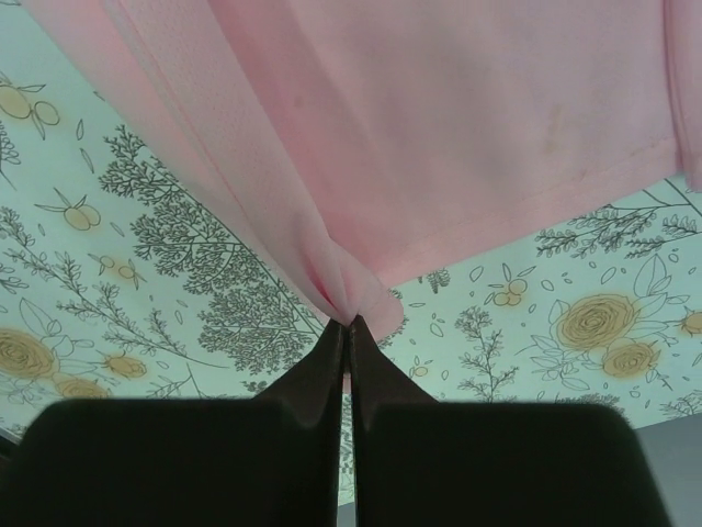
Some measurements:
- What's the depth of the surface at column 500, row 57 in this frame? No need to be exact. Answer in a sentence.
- In camera coordinates, the surface at column 500, row 57 has a depth of 6 in.
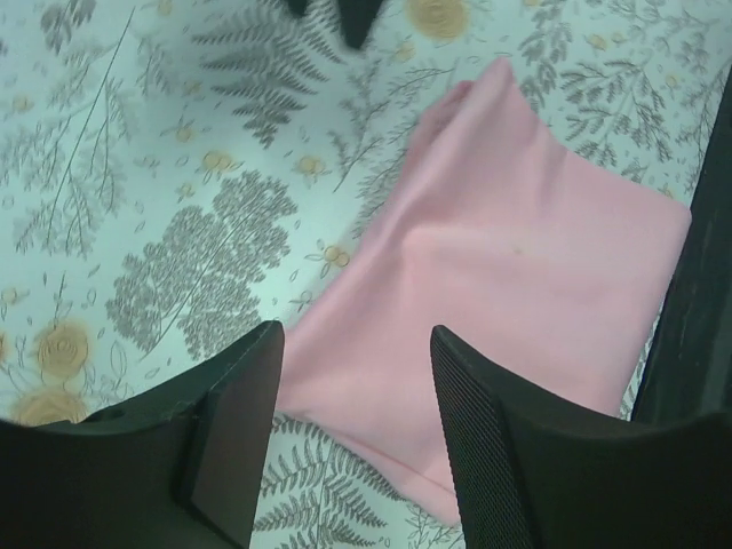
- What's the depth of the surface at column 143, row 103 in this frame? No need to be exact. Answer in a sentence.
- In camera coordinates, the surface at column 143, row 103 has a depth of 11 in.
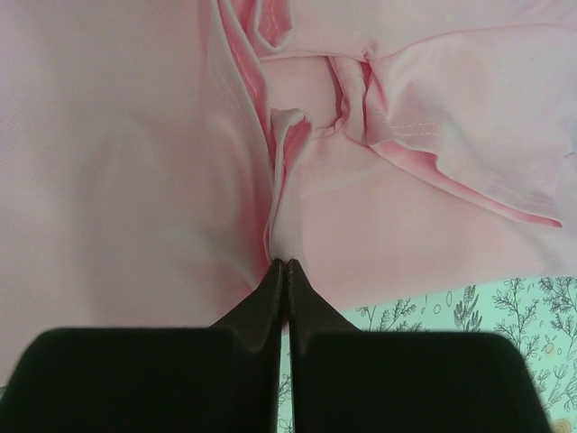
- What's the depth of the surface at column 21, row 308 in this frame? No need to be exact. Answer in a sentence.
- In camera coordinates, the surface at column 21, row 308 has a depth of 6 in.
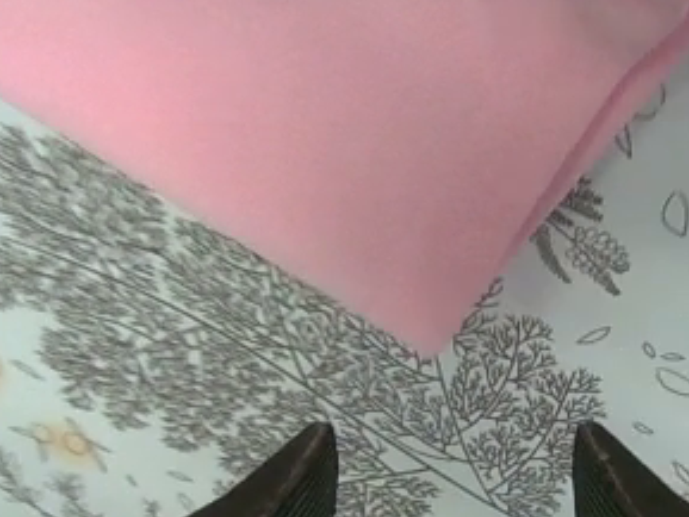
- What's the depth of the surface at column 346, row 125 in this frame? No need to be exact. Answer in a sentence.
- In camera coordinates, the surface at column 346, row 125 has a depth of 7 in.
